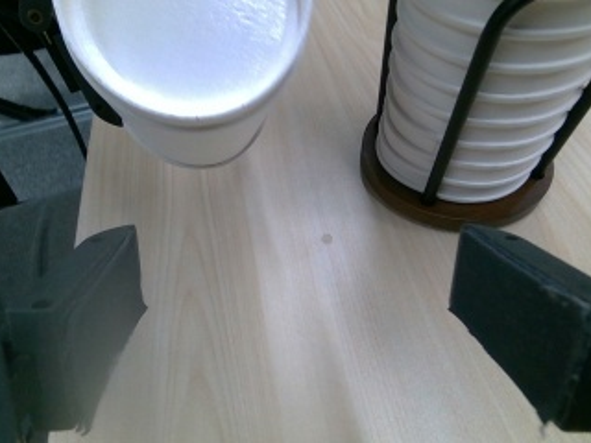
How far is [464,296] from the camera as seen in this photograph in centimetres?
9.8

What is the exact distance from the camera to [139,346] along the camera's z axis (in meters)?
0.199

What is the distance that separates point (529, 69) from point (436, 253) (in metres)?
0.098

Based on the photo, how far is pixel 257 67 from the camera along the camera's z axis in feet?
0.313

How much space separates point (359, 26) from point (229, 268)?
25.3cm

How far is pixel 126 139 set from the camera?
11.16 inches

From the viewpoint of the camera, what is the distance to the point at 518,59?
156mm

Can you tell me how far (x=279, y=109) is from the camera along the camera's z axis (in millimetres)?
295

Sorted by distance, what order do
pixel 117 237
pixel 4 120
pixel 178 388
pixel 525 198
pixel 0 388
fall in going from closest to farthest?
pixel 0 388 → pixel 117 237 → pixel 178 388 → pixel 525 198 → pixel 4 120

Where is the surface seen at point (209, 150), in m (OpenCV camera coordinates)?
(-0.024, -0.020, 0.110)

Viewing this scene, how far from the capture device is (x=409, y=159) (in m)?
0.216

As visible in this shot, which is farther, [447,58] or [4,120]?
[4,120]

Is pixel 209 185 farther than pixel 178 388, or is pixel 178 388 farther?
pixel 209 185

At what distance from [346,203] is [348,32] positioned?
0.187m

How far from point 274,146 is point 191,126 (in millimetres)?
179

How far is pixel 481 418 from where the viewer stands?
0.581ft

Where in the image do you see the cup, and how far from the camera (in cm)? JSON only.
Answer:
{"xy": [183, 63], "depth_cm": 9.2}

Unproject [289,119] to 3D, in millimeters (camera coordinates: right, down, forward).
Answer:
(-5, -74, 289)
